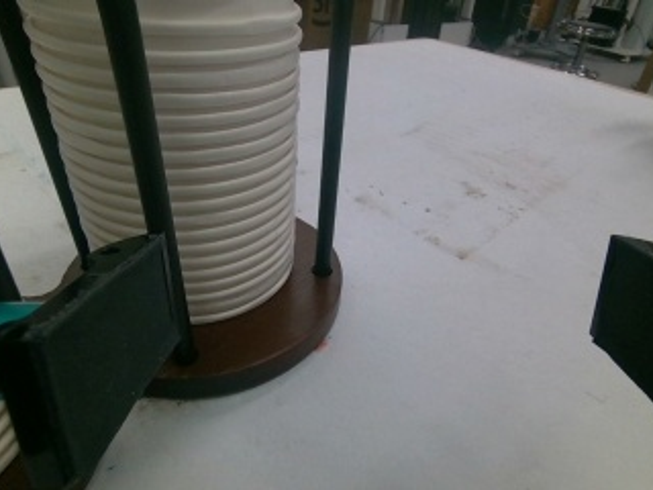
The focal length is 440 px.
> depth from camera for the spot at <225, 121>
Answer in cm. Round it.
12 cm
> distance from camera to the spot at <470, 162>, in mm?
316 mm
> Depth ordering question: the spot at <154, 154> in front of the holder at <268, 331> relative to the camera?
yep
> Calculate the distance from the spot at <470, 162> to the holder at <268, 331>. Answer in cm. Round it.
22 cm
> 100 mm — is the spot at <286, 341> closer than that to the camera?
nope
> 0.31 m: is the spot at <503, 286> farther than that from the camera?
nope
